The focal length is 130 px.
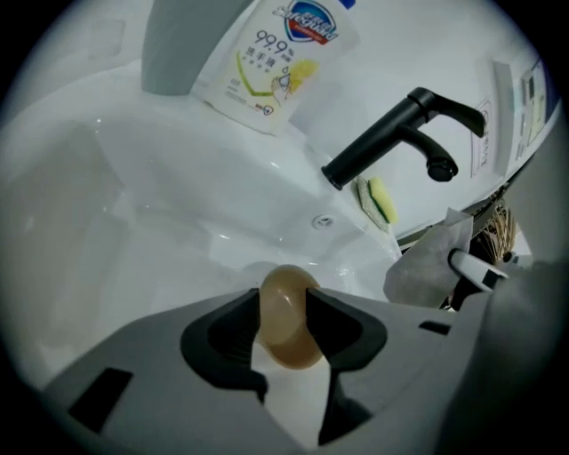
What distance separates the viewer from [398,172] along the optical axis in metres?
0.253

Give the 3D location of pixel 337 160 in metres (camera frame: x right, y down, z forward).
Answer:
(0.074, -0.090, 0.166)

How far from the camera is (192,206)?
0.427 ft

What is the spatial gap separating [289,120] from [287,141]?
0.082 metres

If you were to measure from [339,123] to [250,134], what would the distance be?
175 millimetres

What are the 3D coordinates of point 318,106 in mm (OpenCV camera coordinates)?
(58, -196, 171)

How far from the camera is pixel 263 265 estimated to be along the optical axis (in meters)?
0.188

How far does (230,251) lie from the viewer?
0.167 meters

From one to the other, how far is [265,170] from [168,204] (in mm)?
116

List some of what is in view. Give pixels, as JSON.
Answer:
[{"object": "cloth", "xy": [431, 263]}, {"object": "bowl", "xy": [289, 316]}]

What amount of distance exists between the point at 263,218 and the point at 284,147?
0.088m

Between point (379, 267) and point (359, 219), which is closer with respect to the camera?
point (359, 219)

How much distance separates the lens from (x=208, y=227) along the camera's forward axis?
15.2 cm

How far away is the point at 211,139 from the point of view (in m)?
0.090

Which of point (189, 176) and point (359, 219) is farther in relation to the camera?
point (359, 219)

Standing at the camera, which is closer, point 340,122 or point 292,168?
point 292,168

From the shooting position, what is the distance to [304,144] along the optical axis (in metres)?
0.180

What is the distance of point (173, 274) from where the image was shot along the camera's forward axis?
0.119m
